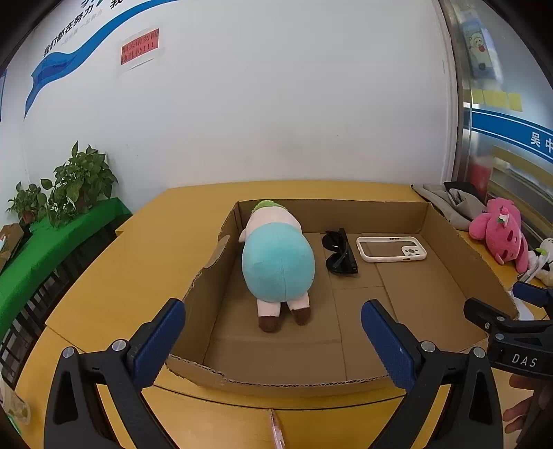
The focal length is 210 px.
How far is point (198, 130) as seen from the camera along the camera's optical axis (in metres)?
0.728

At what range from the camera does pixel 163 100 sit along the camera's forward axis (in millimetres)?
652

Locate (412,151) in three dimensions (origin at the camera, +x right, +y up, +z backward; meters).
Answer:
(0.588, 0.365, -0.701)

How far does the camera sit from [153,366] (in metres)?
0.065

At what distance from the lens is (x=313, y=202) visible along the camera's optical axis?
16.09 inches

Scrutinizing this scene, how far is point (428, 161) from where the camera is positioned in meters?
0.710

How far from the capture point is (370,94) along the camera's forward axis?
606mm

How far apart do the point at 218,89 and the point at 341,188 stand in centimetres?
59.3

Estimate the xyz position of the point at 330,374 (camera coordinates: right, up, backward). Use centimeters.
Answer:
(6.4, -15.1, -19.4)

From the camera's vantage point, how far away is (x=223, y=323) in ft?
0.862

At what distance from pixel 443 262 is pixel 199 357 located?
453mm

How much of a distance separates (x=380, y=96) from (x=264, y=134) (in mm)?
485

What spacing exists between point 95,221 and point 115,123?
0.483 metres

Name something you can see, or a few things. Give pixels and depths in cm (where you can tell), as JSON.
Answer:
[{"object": "shallow cardboard box", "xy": [446, 228], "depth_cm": 32.0}, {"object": "pink plush", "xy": [500, 231]}, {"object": "white phone case", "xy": [390, 248], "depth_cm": 37.8}, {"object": "pink pen", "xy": [276, 428]}]

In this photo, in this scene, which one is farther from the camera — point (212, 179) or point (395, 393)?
point (212, 179)

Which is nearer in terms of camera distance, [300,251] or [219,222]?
[300,251]

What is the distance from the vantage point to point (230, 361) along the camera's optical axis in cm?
21.5

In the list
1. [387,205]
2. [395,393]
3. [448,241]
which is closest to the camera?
[395,393]
